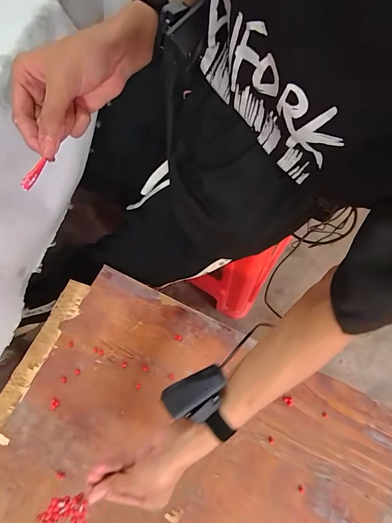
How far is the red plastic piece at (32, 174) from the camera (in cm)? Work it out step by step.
Endpoints: (46, 158), (22, 189)
Actual span ≈ 3.3 cm
Span in the image = √((46 - 22)² + (189 - 158)²) = 39 px
Focal length ≈ 310 px
Depth = focal length × actual span / span in the image = 310 × 3.3 / 39 = 26.2 cm
